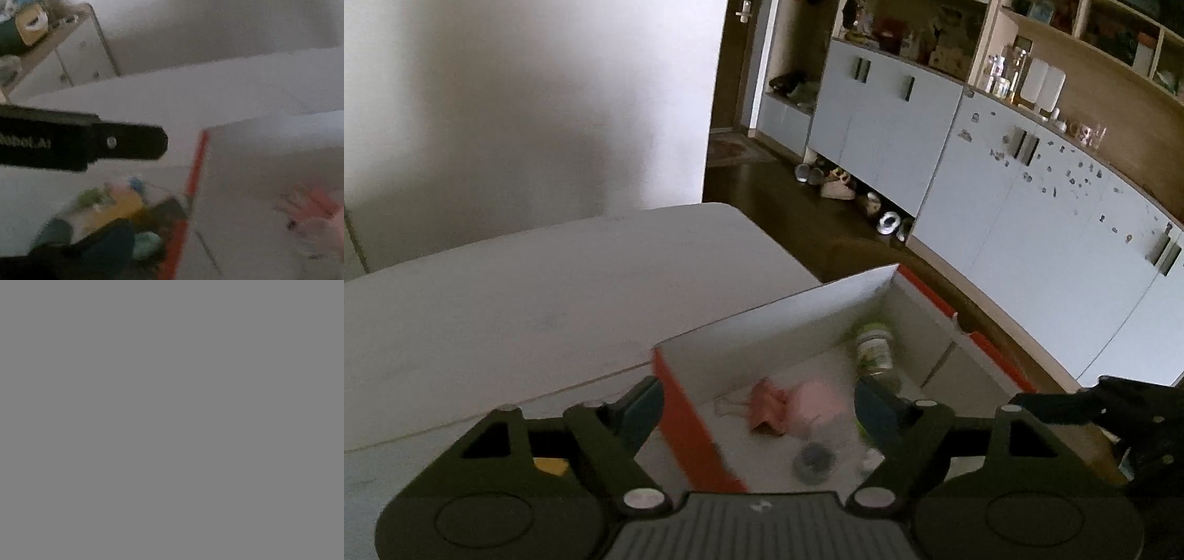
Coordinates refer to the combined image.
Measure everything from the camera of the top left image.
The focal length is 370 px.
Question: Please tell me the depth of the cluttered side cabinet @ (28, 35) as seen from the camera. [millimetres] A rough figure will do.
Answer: about 1181 millimeters

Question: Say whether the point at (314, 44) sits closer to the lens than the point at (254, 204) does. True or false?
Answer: false

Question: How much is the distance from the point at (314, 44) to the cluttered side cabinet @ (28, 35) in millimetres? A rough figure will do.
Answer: about 1025 millimeters

